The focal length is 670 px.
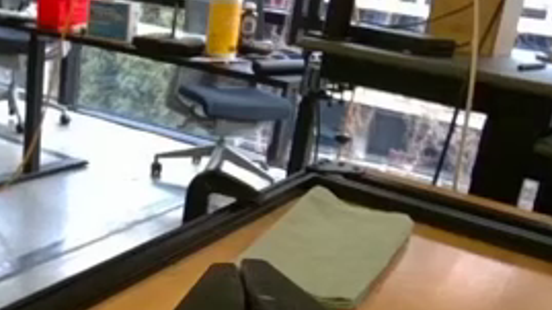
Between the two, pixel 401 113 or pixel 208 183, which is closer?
pixel 208 183

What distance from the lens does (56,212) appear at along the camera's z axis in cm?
230.1

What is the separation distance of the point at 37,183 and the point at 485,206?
2085 millimetres

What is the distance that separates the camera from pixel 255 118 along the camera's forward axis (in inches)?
100.80

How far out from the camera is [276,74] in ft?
6.514

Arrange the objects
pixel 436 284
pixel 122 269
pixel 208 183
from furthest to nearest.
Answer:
1. pixel 208 183
2. pixel 436 284
3. pixel 122 269

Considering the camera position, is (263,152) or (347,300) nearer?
(347,300)

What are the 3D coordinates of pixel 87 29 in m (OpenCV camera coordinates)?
(-0.644, -0.425, 2.206)

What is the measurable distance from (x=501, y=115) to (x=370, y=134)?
1992mm

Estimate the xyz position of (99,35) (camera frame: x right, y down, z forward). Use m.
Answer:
(-0.593, -0.398, 2.178)

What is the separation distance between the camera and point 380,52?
1.118 meters

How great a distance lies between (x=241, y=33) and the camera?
231.0cm

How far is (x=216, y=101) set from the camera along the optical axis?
8.298 ft

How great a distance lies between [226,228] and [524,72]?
669 mm

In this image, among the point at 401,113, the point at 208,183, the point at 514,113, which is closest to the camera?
the point at 208,183

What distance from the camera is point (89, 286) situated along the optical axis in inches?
18.09

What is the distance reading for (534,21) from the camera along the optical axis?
9.059 ft

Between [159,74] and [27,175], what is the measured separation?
104.6 centimetres

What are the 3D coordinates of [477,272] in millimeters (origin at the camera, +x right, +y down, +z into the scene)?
(181, 108, 635)

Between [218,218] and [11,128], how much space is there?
2.797 metres

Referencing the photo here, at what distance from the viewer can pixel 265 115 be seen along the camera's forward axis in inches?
100.63

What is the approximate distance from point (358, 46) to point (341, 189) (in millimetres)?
410
